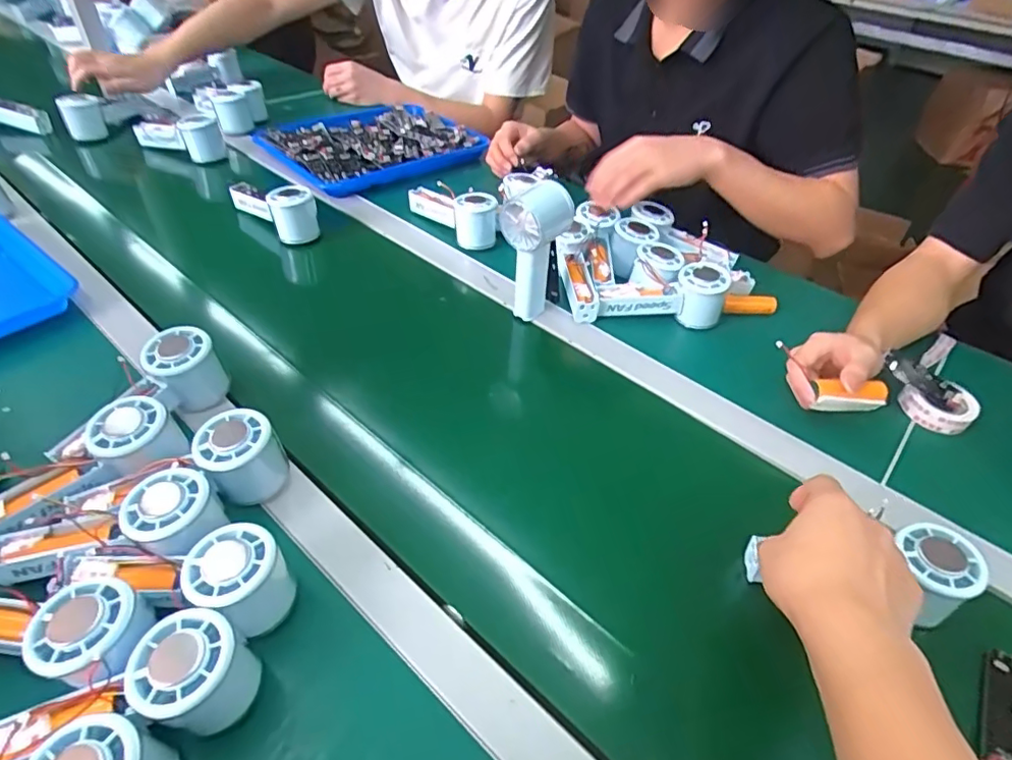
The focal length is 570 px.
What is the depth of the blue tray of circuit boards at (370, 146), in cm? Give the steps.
Opposite edges: (253, 134), (487, 146)
Real size: about 39.6 cm
Size in pixels = sqrt((487 - 253)^2 + (146 - 134)^2) = 234 px
Distance from the camera = focal length * real size / size in pixels = 570 * 39.6 / 234 = 96.5 cm
